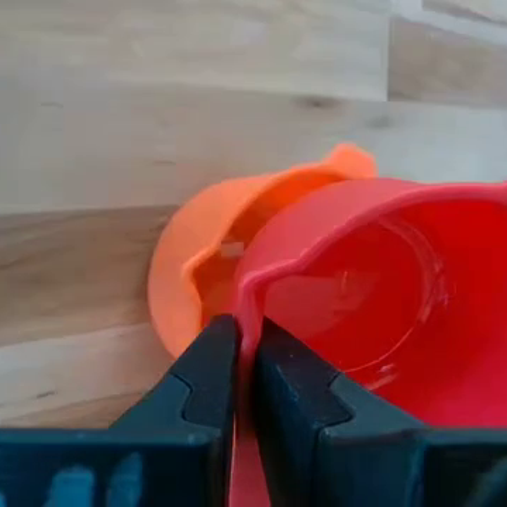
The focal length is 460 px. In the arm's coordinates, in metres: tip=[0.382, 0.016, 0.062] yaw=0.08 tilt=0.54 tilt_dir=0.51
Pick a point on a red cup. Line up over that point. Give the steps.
Red cup: pixel (424, 304)
Going straight down, the gripper lands at: (155, 295)
Error right in the image ~ 0.065 m
Error up in the image ~ 0.001 m
Image right, in the arm's axes = (cos(yaw), sin(yaw)) = (cos(0.08), sin(0.08)) = (0.997, 0.080)
Image up, in the arm's axes = (-sin(yaw), cos(yaw)) = (-0.080, 0.997)
Move = error right * image right + error up * image up = 0.065 * (0.997, 0.080) + 0.001 * (-0.080, 0.997) = (0.065, 0.006) m
Target = tip + move = (0.382, 0.016) + (0.065, 0.006) = (0.447, 0.022) m
Distance to move = sqrt(0.065**2 + 0.006**2) = 0.065 m
Lined up to begin with (within 0.02 m)? 0.065 >= 0.02, so no
